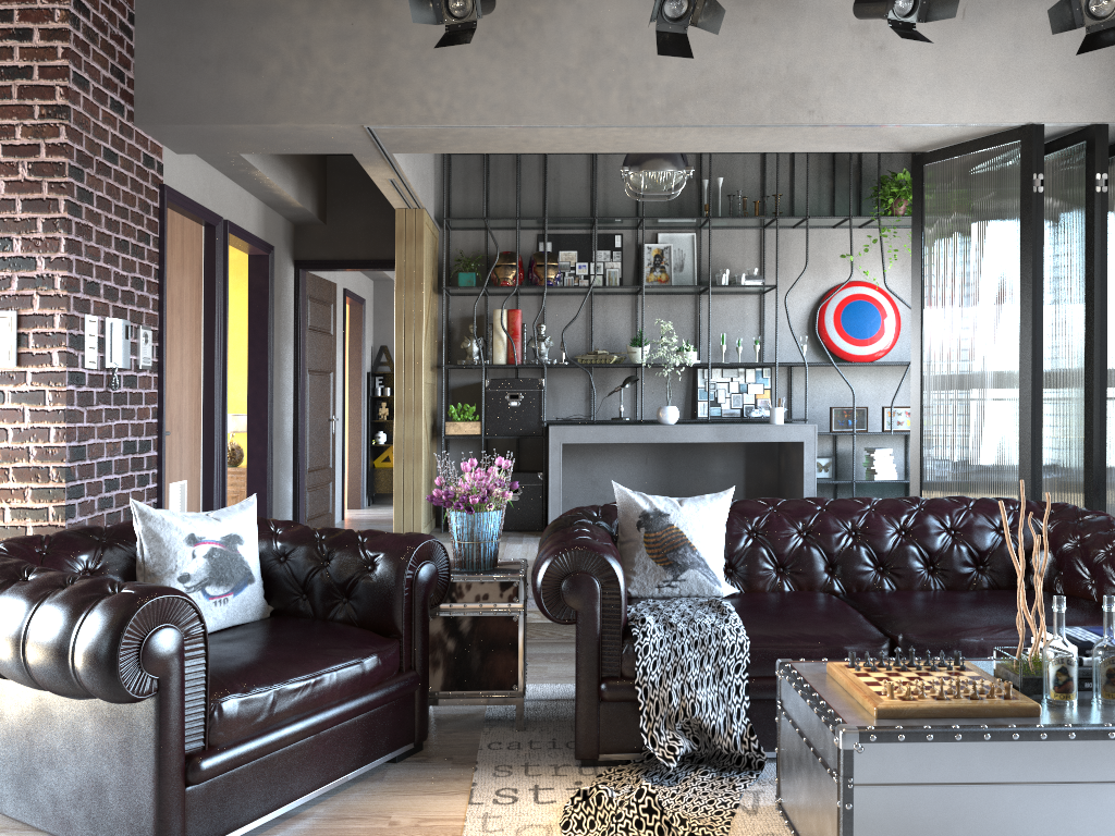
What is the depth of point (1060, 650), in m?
2.532
